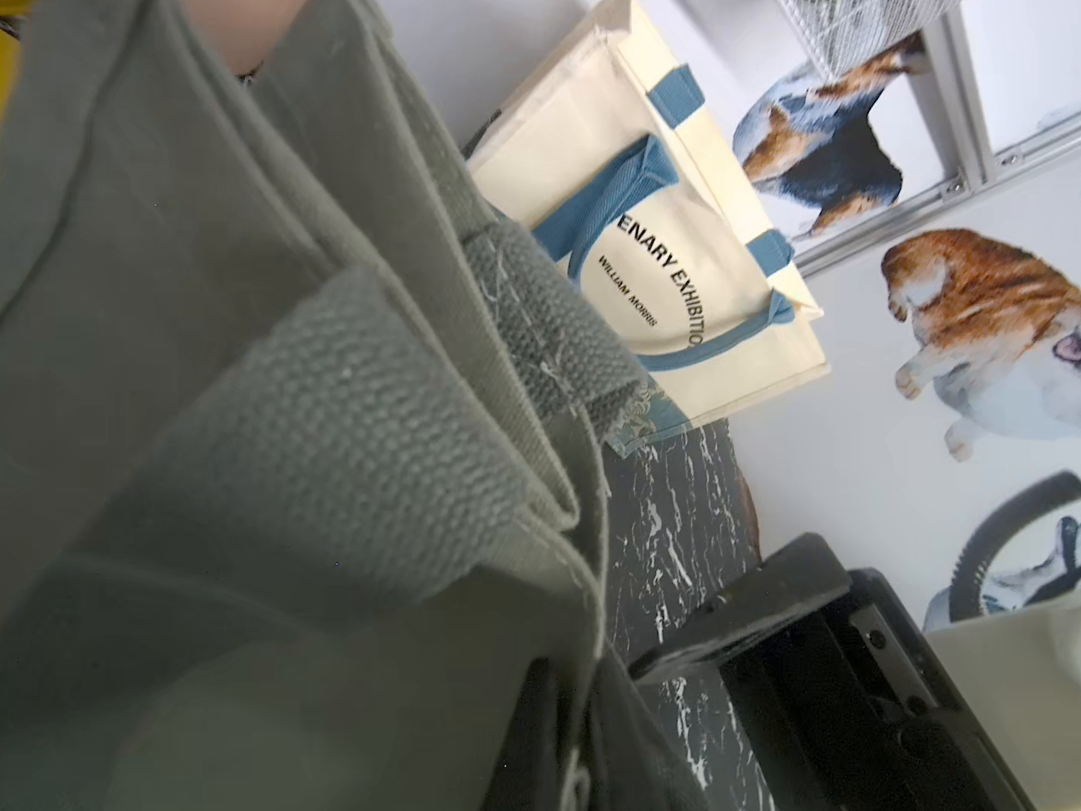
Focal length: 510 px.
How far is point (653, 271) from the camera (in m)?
0.430
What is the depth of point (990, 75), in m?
0.575
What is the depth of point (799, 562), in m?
0.171
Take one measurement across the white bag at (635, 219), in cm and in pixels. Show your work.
Actual span ≈ 34.2 cm
Opposite edges: (551, 55), (733, 410)
Apparent span = √((733 − 551)² + (410 − 55)²) = 399 px
